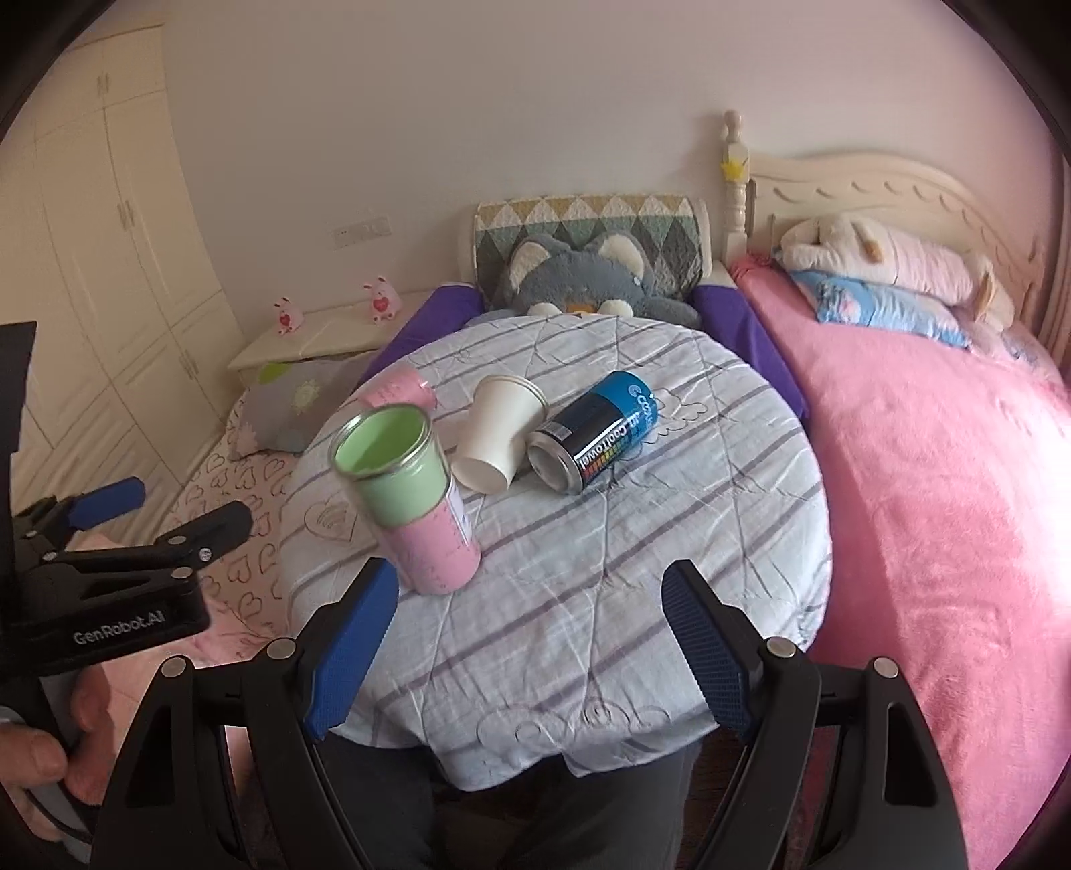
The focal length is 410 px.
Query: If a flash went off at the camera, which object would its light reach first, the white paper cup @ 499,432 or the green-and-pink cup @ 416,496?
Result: The green-and-pink cup
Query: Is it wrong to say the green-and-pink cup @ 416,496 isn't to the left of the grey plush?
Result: Yes
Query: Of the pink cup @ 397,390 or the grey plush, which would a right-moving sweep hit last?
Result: The grey plush
